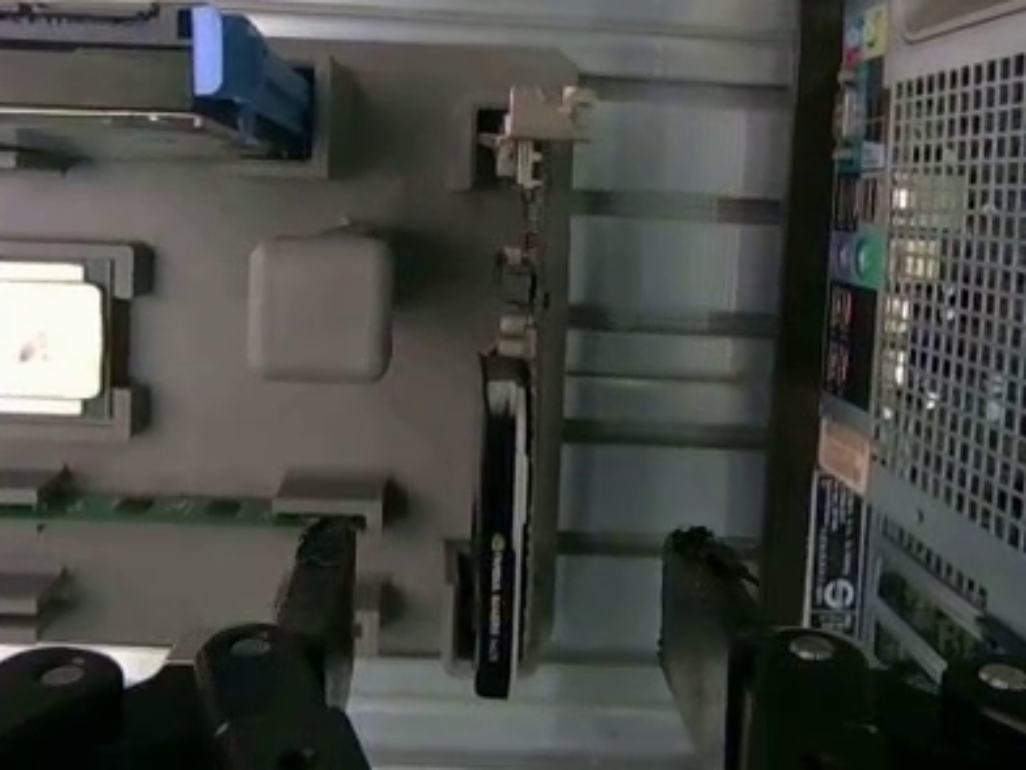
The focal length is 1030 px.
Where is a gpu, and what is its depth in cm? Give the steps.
Location: (501, 504)
Opposite edges: (500, 698), (506, 355)
Apparent size = sqrt((506 - 500)^2 + (698 - 355)^2) = 343 px
Physical size: about 9.5 cm
Distance from the camera = focal length * physical size / apparent size = 1030 * 9.5 / 343 = 28.5 cm
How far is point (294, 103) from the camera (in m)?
0.28
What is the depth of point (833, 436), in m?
0.33
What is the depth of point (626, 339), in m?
0.36
